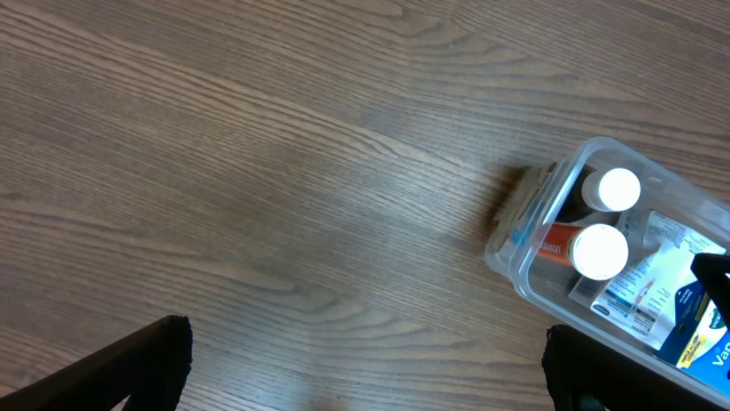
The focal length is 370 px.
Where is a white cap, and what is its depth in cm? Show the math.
Location: (599, 247)
Opposite edges: (574, 264), (625, 239)
Span in the image = sqrt((625 - 574)^2 + (264 - 239)^2) = 57 px
True span ≈ 3.4 cm
Distance = focal length * true span / span in the image = 370 * 3.4 / 57 = 22.1 cm
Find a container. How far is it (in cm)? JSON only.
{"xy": [543, 279], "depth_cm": 36.6}
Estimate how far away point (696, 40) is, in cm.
37.1
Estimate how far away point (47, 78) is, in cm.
33.4
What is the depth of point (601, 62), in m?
0.366
